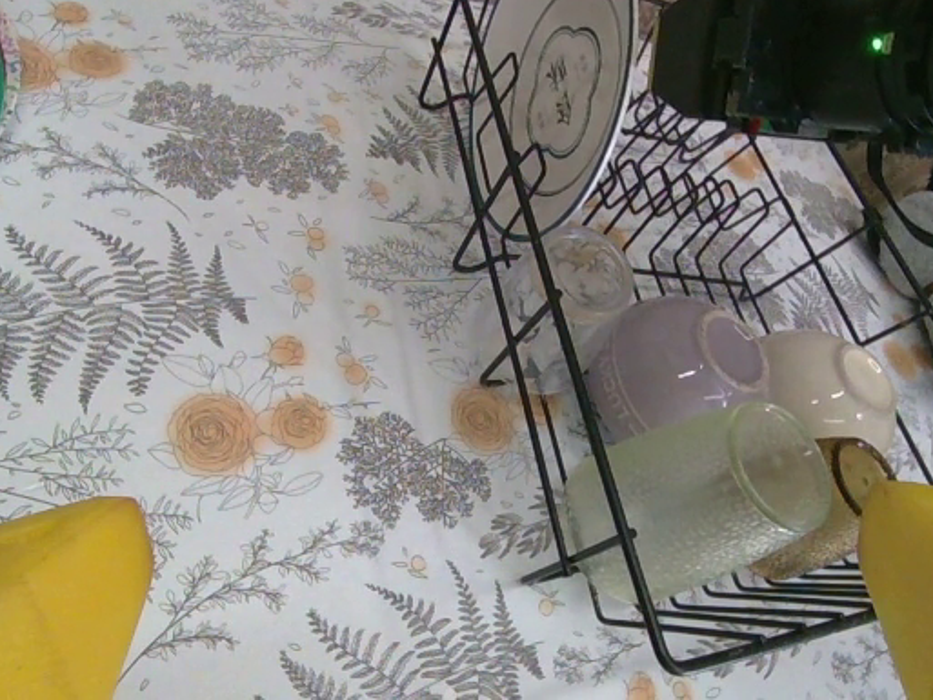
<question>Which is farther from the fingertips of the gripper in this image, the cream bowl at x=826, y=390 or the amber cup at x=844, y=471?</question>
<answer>the cream bowl</answer>
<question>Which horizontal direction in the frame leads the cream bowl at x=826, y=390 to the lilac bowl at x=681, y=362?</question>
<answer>left</answer>
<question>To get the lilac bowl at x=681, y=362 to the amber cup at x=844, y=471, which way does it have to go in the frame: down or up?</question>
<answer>down</answer>
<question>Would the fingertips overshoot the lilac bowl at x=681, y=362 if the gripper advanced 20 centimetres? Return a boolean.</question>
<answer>false</answer>
